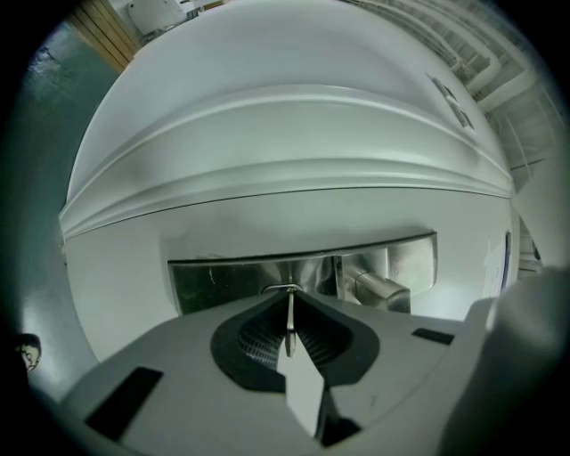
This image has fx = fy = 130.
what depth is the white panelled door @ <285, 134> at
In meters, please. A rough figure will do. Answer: About 0.11m
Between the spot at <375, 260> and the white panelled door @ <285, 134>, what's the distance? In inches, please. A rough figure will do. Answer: About 6in
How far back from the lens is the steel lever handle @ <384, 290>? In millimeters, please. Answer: About 72mm
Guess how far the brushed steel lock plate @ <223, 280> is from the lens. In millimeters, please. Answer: About 110mm
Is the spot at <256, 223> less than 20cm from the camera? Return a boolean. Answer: True
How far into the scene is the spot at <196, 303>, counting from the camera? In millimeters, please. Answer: About 109mm
